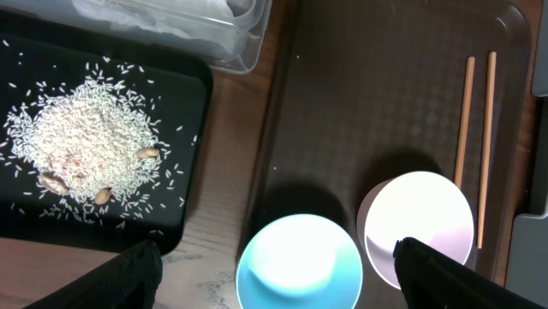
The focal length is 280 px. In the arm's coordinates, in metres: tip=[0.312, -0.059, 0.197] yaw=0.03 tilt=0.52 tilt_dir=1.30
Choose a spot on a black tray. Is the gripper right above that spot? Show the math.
Black tray: pixel (57, 47)
Where the gripper would land: (242, 194)
Error right in the picture ≈ -0.185 m
Error up in the picture ≈ 0.145 m
Picture right, in the arm's axes = (cos(yaw), sin(yaw)) = (cos(0.03), sin(0.03)) = (1.000, 0.030)
Picture up, in the arm's axes = (-sin(yaw), cos(yaw)) = (-0.030, 1.000)
Move = error right * picture right + error up * picture up = -0.185 * (1.000, 0.030) + 0.145 * (-0.030, 1.000) = (-0.189, 0.139) m
Goal = tip + move = (0.312, -0.059) + (-0.189, 0.139) = (0.123, 0.080) m
Length of the move = sqrt((-0.189)^2 + 0.139^2) = 0.235 m
Lined up (within 0.02 m)? 0.235 >= 0.02, so no
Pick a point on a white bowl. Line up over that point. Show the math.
White bowl: pixel (417, 206)
Where the gripper would land: (242, 194)
Error right in the picture ≈ 0.195 m
Error up in the picture ≈ -0.013 m
Picture right, in the arm's axes = (cos(yaw), sin(yaw)) = (cos(0.03), sin(0.03)) = (1.000, 0.030)
Picture up, in the arm's axes = (-sin(yaw), cos(yaw)) = (-0.030, 1.000)
Move = error right * picture right + error up * picture up = 0.195 * (1.000, 0.030) + (-0.013) * (-0.030, 1.000) = (0.195, -0.007) m
Goal = tip + move = (0.312, -0.059) + (0.195, -0.007) = (0.507, -0.066) m
Length of the move = sqrt(0.195^2 + (-0.007)^2) = 0.195 m
Lined up before moving (within 0.02 m)? 0.195 >= 0.02, so no
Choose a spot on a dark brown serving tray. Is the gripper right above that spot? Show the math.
Dark brown serving tray: pixel (364, 115)
Where the gripper would land: (242, 194)
Error right in the picture ≈ 0.137 m
Error up in the picture ≈ 0.090 m
Picture right, in the arm's axes = (cos(yaw), sin(yaw)) = (cos(0.03), sin(0.03)) = (1.000, 0.030)
Picture up, in the arm's axes = (-sin(yaw), cos(yaw)) = (-0.030, 1.000)
Move = error right * picture right + error up * picture up = 0.137 * (1.000, 0.030) + 0.090 * (-0.030, 1.000) = (0.134, 0.094) m
Goal = tip + move = (0.312, -0.059) + (0.134, 0.094) = (0.446, 0.035) m
Length of the move = sqrt(0.134^2 + 0.094^2) = 0.164 m
Lined up (within 0.02 m)? 0.164 >= 0.02, so no
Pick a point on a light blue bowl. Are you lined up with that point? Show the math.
Light blue bowl: pixel (331, 293)
Where the gripper would land: (242, 194)
Error right in the picture ≈ 0.090 m
Error up in the picture ≈ -0.099 m
Picture right, in the arm's axes = (cos(yaw), sin(yaw)) = (cos(0.03), sin(0.03)) = (1.000, 0.030)
Picture up, in the arm's axes = (-sin(yaw), cos(yaw)) = (-0.030, 1.000)
Move = error right * picture right + error up * picture up = 0.090 * (1.000, 0.030) + (-0.099) * (-0.030, 1.000) = (0.093, -0.096) m
Goal = tip + move = (0.312, -0.059) + (0.093, -0.096) = (0.405, -0.155) m
Length of the move = sqrt(0.093^2 + (-0.096)^2) = 0.134 m
Lined up (within 0.02 m)? 0.134 >= 0.02, so no
